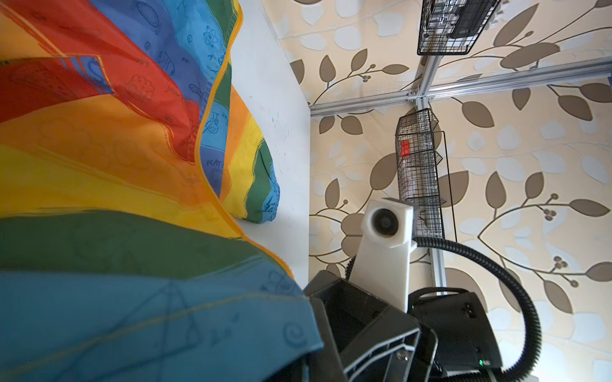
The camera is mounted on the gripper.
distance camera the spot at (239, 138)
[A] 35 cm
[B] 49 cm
[A]
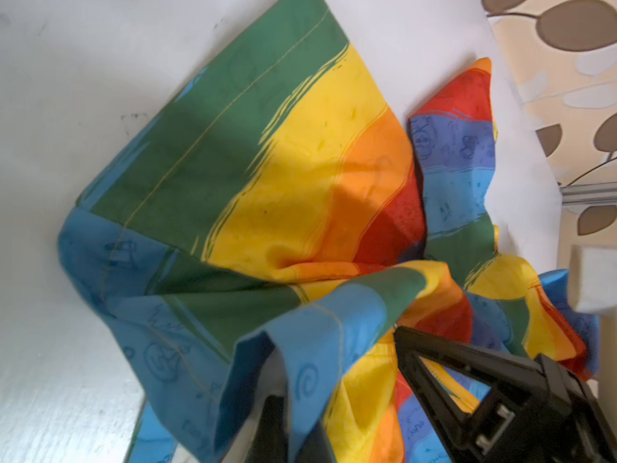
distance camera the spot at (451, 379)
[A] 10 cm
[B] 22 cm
[B]
